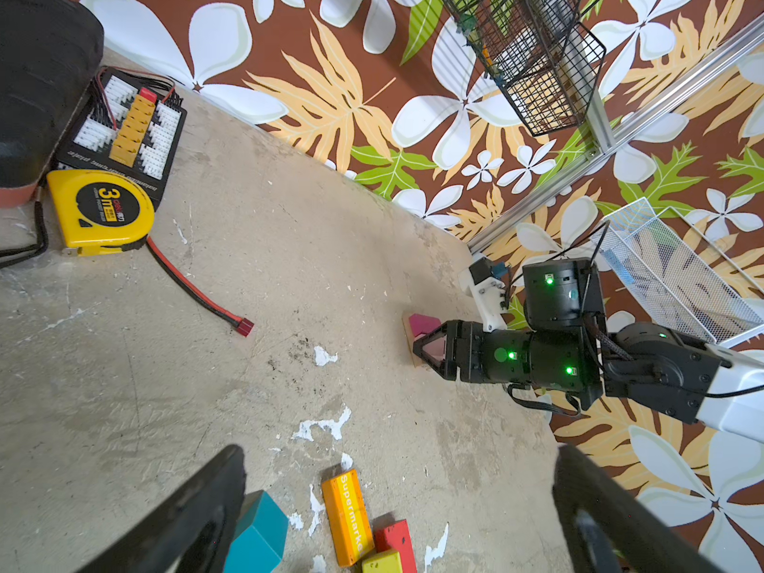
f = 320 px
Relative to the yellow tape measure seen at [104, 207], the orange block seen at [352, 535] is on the right in the image.
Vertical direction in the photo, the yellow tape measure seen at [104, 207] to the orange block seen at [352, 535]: down.
